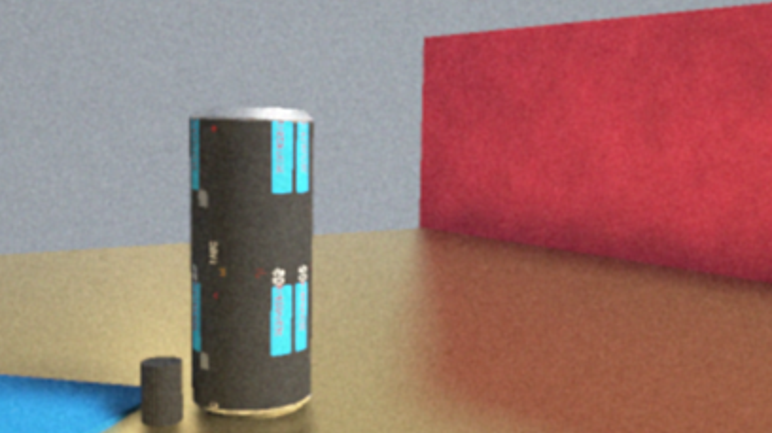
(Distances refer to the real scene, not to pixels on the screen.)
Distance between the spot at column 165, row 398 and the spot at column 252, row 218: 8 cm
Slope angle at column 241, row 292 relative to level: 90 deg
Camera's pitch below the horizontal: 6 deg
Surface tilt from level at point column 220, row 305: 90 deg
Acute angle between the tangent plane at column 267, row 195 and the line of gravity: 0 deg
